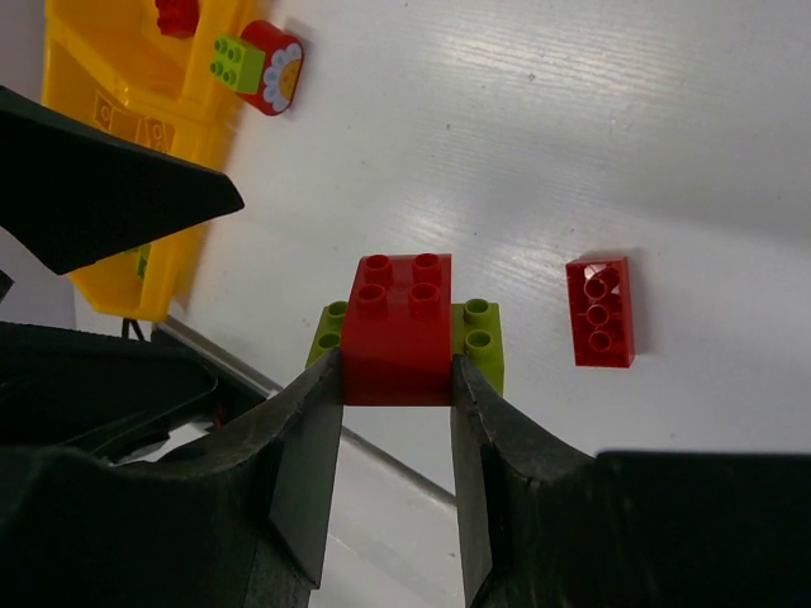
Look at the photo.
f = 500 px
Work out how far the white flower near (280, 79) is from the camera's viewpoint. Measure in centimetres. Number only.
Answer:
38.6
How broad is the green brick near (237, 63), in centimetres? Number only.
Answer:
3.6
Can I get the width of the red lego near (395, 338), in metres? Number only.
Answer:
0.031
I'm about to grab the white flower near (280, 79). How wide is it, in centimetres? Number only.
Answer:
2.7
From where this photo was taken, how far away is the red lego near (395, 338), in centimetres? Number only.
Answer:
14.1
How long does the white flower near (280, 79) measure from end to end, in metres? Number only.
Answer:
0.048
